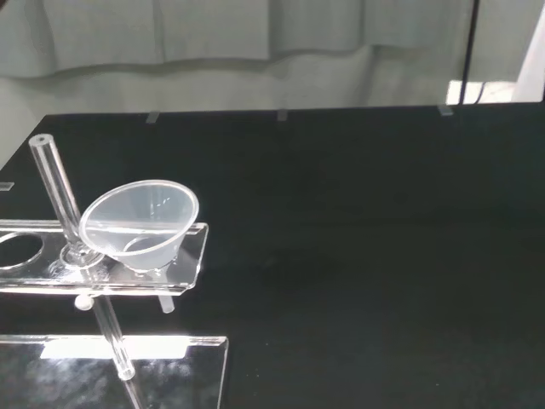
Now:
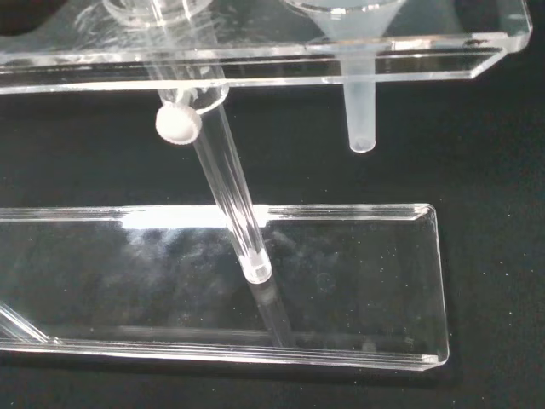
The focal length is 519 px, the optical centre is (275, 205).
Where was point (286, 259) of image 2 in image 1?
[143, 366]
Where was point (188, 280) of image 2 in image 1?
[87, 378]
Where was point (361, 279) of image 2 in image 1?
[182, 377]
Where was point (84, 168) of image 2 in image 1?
[32, 310]
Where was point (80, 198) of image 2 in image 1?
[27, 329]
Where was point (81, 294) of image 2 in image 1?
[23, 386]
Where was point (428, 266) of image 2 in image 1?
[218, 370]
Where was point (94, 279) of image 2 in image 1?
[32, 377]
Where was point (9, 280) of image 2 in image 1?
out of view
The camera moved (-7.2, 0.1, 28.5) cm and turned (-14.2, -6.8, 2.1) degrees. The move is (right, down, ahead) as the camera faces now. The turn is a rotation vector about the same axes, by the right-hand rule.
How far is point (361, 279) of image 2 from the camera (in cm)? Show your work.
Same point in image 1: (182, 377)
Lens distortion: small
Corrected for the turn = (182, 377) rotated by (14.2, 6.8, -2.1) degrees = (251, 243)
Disparity in x = 251 - 361 = -110 px
Pixels from centre = 251 - 275 = -24 px
Depth = (focal length × move right - pixels from centre × move ahead) / disparity = (519 × (-7.2) - (-24) × 28.5) / (-110) = (-3736.8 - (-684)) / (-110) = -3052.8 / (-110) = 27.8 cm
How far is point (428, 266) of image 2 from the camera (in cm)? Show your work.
Same point in image 1: (218, 370)
Lens distortion: small
Corrected for the turn = (218, 370) rotated by (14.2, 6.8, -2.1) degrees = (285, 236)
Disparity in x = 285 - 428 = -143 px
Pixels from centre = 285 - 275 = 10 px
Depth = (focal length × move right - pixels from centre × move ahead) / disparity = (519 × (-7.2) - 10 × 28.5) / (-143) = (-3736.8 - 285) / (-143) = -4021.8 / (-143) = 28.1 cm
